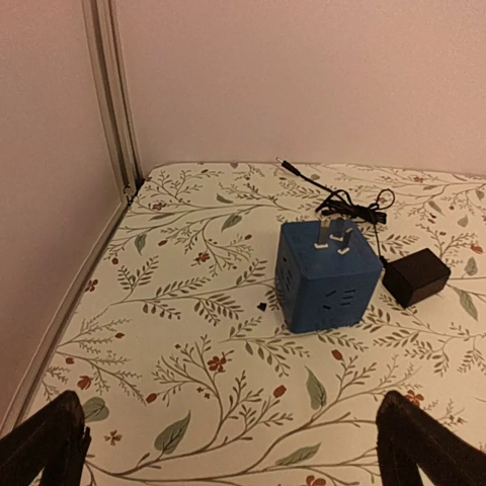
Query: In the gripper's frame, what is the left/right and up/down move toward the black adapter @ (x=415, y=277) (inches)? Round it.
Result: The gripper should go 6 inches right and 2 inches down.
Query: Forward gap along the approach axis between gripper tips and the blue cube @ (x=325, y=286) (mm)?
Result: About 119 millimetres along the axis.
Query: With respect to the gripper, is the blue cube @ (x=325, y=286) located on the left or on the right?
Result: Right, no doubt.
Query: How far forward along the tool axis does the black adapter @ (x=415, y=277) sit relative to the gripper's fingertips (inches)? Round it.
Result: Still 6 inches.
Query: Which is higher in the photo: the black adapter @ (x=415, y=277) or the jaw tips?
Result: The black adapter @ (x=415, y=277) is higher in the photo.
